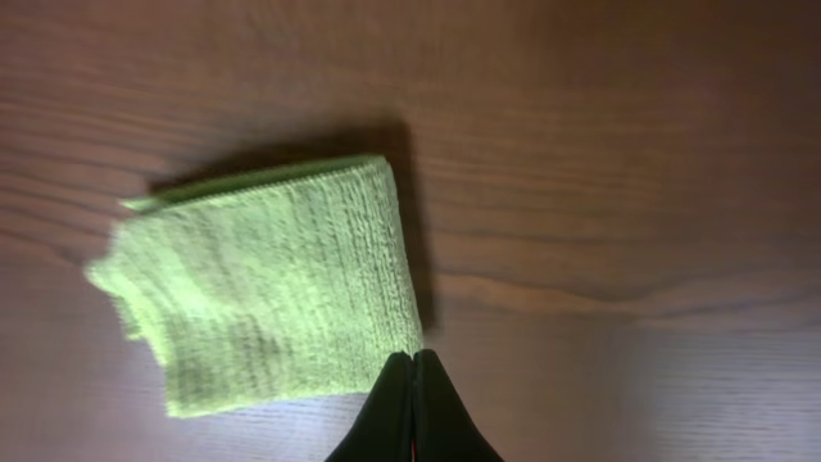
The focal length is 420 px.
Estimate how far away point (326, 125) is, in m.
0.22
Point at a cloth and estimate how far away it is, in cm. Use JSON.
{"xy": [252, 275], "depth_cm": 20.3}
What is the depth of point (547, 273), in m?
0.25
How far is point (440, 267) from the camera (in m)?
0.25
